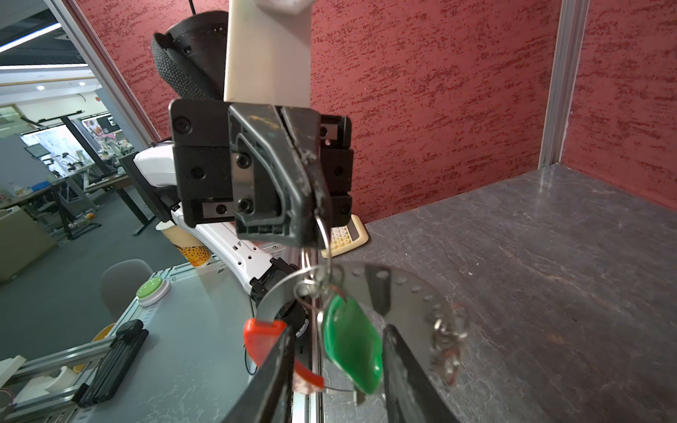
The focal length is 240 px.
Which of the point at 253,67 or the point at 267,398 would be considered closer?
the point at 267,398

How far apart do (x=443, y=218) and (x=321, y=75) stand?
453 millimetres

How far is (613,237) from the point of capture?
44.3 cm

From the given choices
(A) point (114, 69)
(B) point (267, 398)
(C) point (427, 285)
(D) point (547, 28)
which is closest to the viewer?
(B) point (267, 398)

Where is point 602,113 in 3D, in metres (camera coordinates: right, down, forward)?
(0.619, -0.199, 0.547)

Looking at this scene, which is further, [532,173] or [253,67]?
[532,173]

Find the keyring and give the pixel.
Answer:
(273, 296)

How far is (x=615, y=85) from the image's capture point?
50.8cm

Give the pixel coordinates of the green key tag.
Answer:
(351, 347)

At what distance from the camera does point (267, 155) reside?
3.57 inches

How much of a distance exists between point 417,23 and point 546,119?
44.6 cm

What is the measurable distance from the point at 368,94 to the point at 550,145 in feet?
1.777

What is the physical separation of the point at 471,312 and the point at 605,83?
571 mm

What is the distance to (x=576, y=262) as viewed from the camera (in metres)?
0.428

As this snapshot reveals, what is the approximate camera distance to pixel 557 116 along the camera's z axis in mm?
631

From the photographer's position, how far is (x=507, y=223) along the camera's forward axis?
547 mm

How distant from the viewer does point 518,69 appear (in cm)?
59.3

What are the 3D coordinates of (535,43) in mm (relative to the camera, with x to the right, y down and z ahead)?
(484, -364, 571)

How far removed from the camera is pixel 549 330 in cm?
35.7
